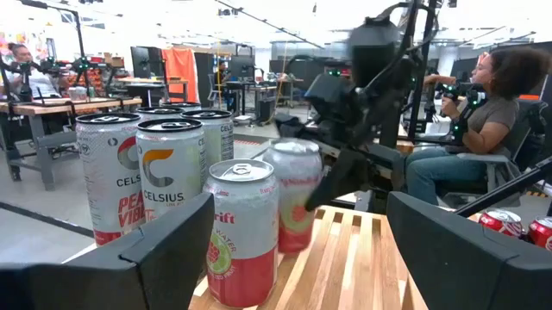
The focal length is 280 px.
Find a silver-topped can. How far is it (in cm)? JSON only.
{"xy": [291, 154], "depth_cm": 28.2}
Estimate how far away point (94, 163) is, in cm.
24.7
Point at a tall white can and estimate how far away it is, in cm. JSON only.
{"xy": [216, 119], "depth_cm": 29.8}
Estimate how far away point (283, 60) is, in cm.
533.4
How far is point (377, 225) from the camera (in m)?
0.406
